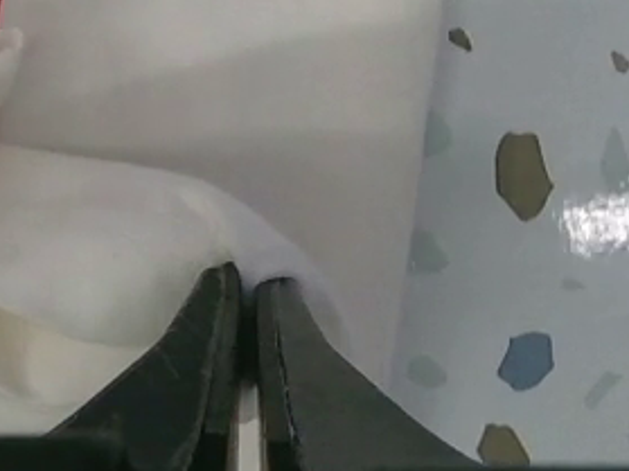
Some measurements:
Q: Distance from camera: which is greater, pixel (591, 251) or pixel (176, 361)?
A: pixel (591, 251)
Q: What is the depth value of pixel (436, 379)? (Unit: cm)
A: 22.3 cm
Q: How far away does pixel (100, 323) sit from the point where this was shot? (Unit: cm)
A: 15.2 cm
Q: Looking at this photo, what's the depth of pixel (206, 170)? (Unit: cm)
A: 21.0 cm
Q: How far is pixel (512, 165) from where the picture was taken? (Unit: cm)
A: 20.6 cm
